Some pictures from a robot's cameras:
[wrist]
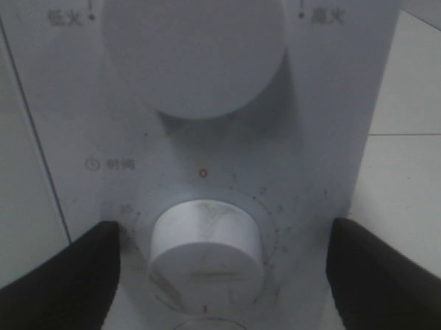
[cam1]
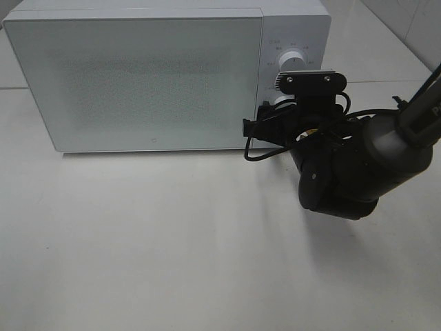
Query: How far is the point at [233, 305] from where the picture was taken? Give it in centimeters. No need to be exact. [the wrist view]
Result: 12 centimetres.
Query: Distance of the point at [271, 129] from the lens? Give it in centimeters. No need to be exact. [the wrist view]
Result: 10 centimetres.
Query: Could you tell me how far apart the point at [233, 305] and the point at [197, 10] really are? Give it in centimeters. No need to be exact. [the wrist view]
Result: 9 centimetres.
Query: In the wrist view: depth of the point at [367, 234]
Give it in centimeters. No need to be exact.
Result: 10 centimetres.
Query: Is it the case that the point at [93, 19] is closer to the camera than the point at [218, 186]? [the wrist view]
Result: Yes.
